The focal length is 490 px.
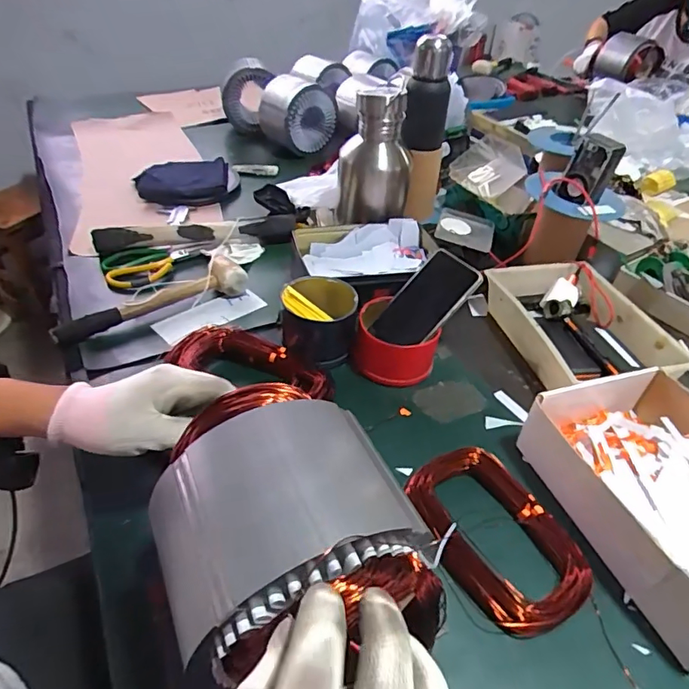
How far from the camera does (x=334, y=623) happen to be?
0.202 meters

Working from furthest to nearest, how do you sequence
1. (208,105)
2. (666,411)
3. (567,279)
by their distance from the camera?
(208,105) → (567,279) → (666,411)

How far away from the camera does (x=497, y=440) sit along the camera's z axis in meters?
0.582

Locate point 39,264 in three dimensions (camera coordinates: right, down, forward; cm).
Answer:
(-111.2, -29.3, 180.4)

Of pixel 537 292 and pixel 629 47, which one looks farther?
pixel 629 47

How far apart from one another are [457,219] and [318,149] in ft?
1.673

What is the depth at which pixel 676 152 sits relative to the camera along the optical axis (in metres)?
1.219

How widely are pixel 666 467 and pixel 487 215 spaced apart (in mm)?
540

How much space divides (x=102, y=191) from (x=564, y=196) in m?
0.875

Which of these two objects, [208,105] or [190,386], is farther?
[208,105]

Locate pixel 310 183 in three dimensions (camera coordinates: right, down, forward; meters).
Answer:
(-0.066, -0.315, 0.969)

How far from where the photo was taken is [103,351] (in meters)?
0.645

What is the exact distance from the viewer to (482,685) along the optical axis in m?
0.380

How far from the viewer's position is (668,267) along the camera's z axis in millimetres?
787

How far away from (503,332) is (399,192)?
0.317 m

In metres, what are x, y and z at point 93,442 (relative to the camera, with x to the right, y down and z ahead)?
(-0.202, 0.079, 0.398)

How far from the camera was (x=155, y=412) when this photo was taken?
405mm

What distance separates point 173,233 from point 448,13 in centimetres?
118.3

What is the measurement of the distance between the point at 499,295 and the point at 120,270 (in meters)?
0.580

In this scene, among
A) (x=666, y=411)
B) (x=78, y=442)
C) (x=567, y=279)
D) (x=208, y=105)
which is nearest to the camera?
(x=78, y=442)

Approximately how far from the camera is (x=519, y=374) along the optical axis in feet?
2.197

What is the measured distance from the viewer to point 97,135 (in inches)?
50.38

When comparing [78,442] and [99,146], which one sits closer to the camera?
[78,442]
